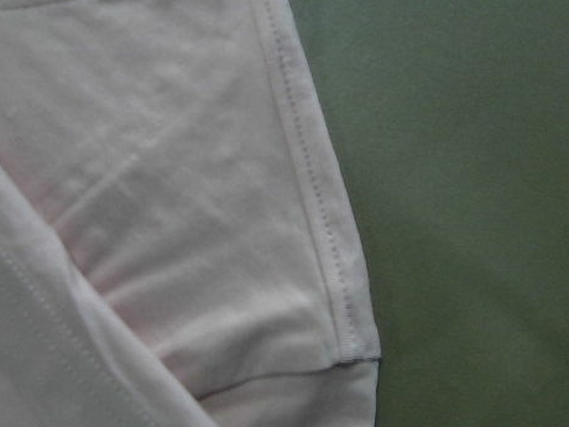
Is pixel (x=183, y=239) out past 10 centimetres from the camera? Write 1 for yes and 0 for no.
1

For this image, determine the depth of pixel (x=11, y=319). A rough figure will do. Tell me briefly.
15 centimetres or so.

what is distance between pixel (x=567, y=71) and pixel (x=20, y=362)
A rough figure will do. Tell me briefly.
About 17 centimetres, straight-line.

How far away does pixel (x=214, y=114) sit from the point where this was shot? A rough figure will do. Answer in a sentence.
It's about 16 centimetres away.

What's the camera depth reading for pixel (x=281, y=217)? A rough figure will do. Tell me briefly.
16 centimetres from the camera.

